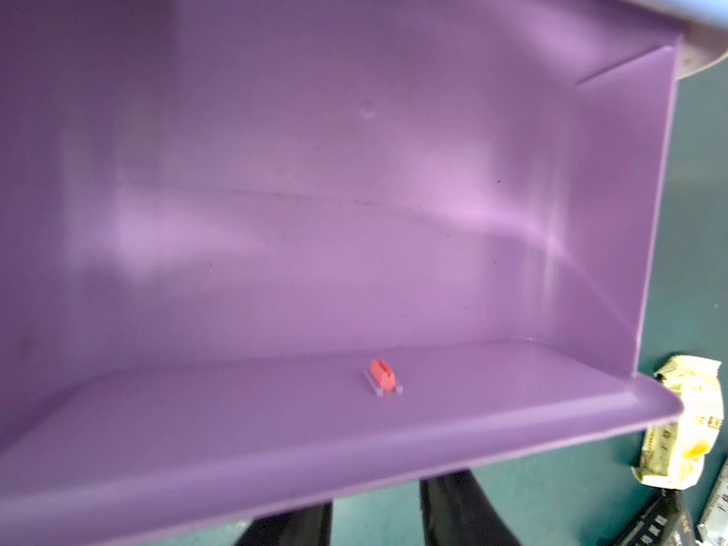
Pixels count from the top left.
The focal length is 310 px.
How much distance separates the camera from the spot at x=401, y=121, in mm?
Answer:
116 millimeters.
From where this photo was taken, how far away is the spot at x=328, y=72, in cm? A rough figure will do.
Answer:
11 centimeters.
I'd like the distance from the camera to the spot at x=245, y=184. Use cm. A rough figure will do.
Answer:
11 centimeters.
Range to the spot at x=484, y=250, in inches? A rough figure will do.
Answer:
5 inches.
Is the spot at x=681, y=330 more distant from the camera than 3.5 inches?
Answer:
Yes.
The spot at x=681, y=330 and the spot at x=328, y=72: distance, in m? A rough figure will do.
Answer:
0.24 meters.
